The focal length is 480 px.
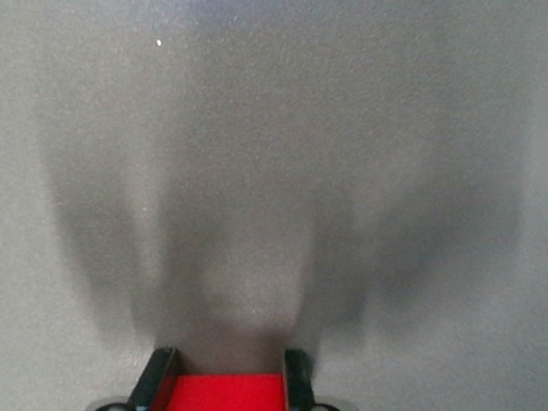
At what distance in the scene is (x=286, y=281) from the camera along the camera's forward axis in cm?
14.8

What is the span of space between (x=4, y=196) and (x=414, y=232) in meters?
0.125

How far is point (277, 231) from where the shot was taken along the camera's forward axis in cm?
14.4

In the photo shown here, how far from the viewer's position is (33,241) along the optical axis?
0.142 meters

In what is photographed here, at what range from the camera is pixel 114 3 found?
0.129 m

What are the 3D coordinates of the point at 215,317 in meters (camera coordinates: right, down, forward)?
(-0.019, 0.036, 0.150)

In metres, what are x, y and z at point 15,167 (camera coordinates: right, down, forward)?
(-0.077, -0.011, 0.137)

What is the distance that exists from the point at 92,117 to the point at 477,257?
123mm

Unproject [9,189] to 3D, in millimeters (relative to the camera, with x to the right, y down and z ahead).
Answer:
(-80, -5, 138)

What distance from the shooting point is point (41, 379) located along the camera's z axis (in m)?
0.152

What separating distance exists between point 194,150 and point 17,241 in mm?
62

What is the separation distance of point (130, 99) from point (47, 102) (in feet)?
0.079

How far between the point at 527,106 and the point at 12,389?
0.606 feet

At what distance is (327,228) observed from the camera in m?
0.145

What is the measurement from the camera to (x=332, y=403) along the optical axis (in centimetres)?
12.6

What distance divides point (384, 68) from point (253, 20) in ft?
0.128

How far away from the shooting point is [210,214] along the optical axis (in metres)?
0.143

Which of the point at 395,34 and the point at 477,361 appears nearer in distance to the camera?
the point at 395,34

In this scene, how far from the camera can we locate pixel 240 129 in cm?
13.8
